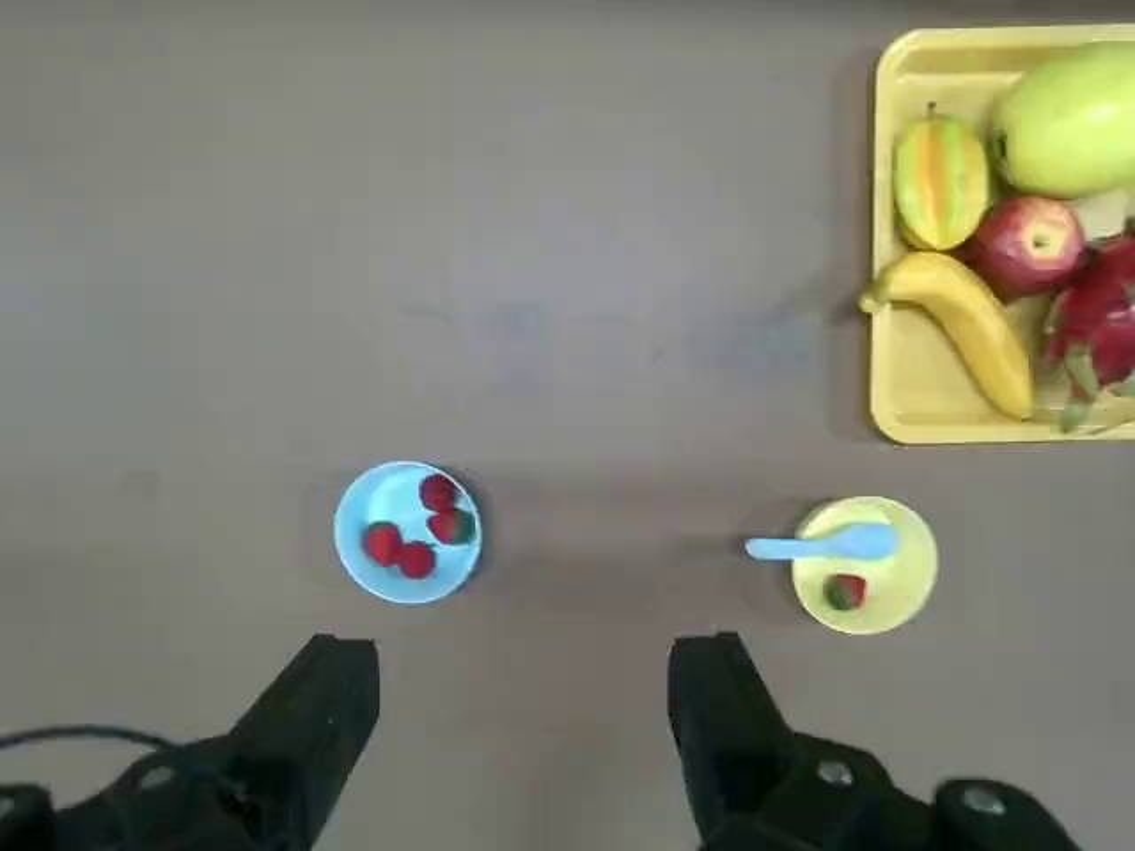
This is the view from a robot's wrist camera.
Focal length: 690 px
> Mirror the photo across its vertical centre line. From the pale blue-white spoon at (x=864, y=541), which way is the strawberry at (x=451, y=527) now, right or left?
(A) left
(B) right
B
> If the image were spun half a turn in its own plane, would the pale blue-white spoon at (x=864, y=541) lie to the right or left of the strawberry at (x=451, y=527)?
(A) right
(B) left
B
